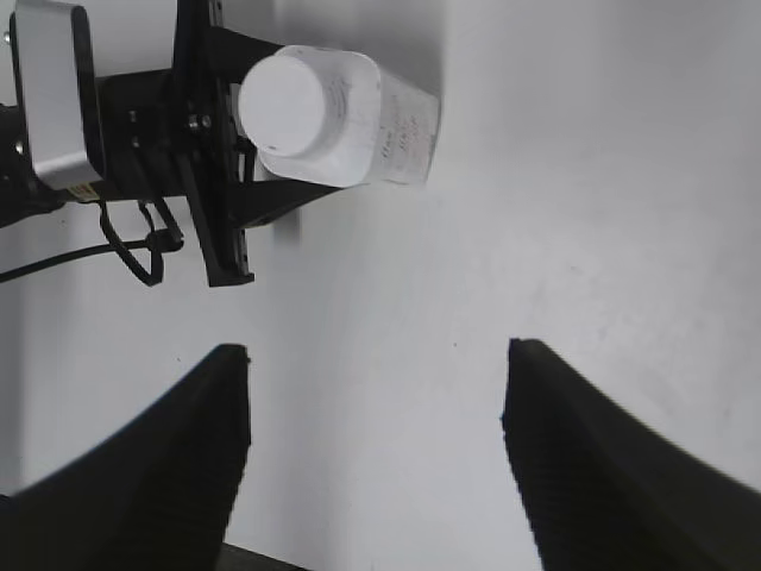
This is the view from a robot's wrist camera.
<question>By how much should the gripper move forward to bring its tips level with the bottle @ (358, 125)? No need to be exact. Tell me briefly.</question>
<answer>15 cm more.</answer>
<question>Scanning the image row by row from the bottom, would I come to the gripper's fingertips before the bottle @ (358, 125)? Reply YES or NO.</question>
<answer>YES.</answer>
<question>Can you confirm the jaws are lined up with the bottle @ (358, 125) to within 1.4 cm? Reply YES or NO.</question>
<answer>NO</answer>
